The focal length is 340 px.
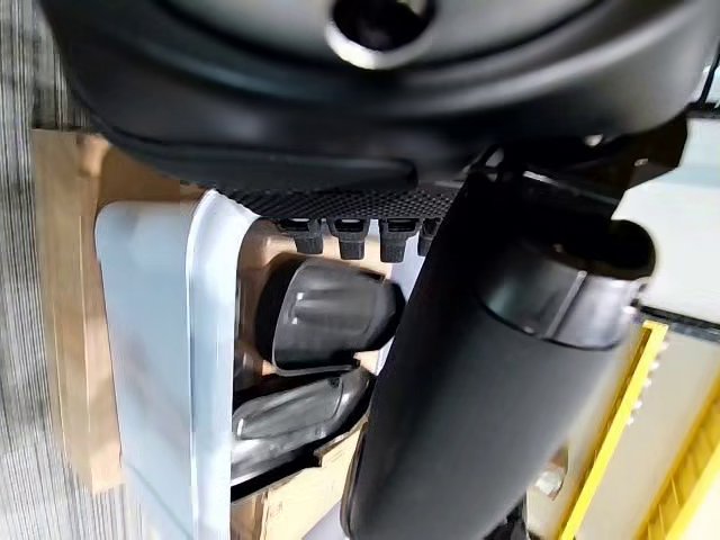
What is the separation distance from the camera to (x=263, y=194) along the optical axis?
0.09 m

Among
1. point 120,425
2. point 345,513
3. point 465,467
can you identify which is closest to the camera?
point 465,467

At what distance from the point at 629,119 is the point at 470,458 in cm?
6.3

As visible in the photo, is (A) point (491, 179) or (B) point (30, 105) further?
(B) point (30, 105)

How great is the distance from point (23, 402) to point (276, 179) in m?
0.74

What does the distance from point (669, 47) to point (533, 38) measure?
0.051ft

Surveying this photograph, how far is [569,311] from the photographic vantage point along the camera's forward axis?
0.172 feet

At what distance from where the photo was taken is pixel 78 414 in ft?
1.49

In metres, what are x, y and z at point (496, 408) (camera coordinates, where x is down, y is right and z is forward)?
(0.022, 0.022, 0.062)

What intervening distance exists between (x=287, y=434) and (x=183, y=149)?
453mm

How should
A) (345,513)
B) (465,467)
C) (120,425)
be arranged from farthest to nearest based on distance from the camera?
1. (120,425)
2. (345,513)
3. (465,467)

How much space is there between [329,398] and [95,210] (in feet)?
1.22

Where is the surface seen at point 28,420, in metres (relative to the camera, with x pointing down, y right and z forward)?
(0.219, -0.563, 0.546)

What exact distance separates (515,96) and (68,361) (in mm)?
591

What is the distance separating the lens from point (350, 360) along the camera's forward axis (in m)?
0.51

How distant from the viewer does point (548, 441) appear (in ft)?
0.21

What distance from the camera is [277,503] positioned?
17.62 inches

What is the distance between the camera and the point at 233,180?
6.7cm

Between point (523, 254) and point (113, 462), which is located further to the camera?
point (113, 462)

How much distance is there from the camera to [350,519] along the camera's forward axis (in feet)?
0.29

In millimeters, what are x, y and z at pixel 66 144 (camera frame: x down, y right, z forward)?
(-159, -350, 383)

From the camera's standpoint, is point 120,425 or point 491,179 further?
point 120,425

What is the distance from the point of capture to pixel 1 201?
46.6 centimetres
